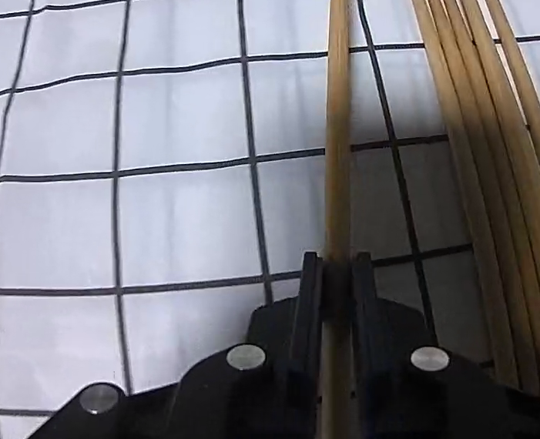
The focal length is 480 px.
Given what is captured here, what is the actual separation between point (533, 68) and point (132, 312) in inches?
6.71

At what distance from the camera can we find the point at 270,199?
0.495 feet

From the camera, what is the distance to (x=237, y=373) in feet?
0.259

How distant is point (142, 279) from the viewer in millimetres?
146

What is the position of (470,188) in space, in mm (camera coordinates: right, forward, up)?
(66, 146, 9)

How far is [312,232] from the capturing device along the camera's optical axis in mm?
148

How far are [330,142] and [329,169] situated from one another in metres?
0.010

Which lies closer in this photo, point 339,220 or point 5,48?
point 339,220

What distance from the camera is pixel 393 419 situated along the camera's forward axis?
71 mm

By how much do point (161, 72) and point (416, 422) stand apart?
0.143 meters

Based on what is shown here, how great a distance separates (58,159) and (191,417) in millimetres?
119

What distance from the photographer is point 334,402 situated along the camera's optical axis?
12.4cm

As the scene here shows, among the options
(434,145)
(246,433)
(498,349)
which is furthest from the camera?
(434,145)

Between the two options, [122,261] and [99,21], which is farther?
[99,21]

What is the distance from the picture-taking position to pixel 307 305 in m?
0.102

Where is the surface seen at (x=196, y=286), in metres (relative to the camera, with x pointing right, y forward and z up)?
(-0.023, 0.145, -0.021)

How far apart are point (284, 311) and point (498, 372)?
7.7 centimetres

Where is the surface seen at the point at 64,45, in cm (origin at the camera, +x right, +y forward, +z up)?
(-8.6, 16.9, 6.7)

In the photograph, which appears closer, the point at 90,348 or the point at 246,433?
the point at 246,433

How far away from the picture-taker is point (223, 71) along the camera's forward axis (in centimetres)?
16.4

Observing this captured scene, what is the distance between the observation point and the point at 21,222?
14.9 cm

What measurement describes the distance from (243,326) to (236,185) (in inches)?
1.77

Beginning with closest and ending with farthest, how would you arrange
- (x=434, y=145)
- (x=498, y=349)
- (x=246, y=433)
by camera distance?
(x=246, y=433) → (x=498, y=349) → (x=434, y=145)
